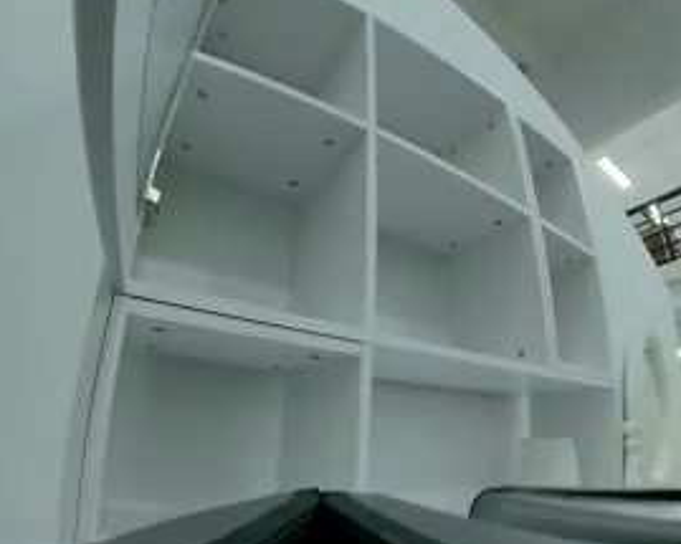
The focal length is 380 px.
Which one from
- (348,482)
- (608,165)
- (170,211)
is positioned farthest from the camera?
(608,165)

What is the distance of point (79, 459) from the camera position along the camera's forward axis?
264 mm

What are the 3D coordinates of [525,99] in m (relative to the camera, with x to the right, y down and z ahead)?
(0.863, -0.809, 1.632)

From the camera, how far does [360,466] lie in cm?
39.1

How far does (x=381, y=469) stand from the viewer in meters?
0.67

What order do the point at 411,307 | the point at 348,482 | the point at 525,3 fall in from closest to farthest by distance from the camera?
the point at 348,482, the point at 411,307, the point at 525,3

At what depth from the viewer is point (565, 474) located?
670 millimetres

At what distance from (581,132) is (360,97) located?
201.26 inches

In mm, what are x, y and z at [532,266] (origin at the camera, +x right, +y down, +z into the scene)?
(374, -13, 705)

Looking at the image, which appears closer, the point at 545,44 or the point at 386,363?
the point at 386,363

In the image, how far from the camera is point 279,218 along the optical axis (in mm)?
713

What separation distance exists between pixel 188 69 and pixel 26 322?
1.407 feet

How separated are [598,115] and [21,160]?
562.1cm

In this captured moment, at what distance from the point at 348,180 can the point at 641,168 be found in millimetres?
6039

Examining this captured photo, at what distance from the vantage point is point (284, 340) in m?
0.40

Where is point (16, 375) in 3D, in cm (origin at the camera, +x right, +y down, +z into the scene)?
(-46.5, 14.4, 43.1)

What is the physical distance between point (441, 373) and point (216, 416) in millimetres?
379

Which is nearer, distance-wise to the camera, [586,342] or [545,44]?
[586,342]

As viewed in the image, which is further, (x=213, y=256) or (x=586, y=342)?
(x=586, y=342)

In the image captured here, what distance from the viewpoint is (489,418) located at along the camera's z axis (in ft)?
2.82

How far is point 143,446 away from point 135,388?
8.6 centimetres

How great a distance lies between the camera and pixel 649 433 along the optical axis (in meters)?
1.30

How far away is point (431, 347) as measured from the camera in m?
0.49
